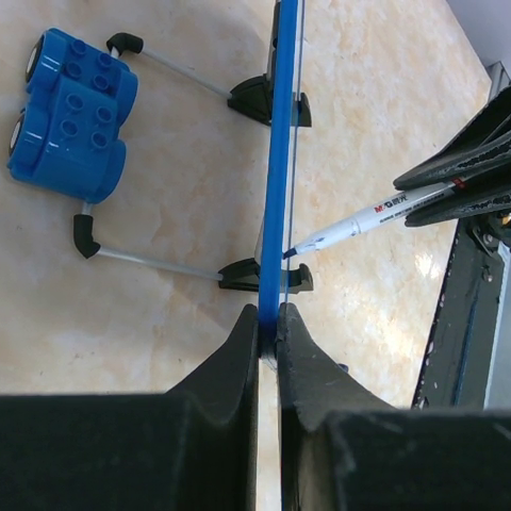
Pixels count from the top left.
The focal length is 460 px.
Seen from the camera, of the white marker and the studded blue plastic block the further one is the studded blue plastic block.
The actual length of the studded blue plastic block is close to 83mm.
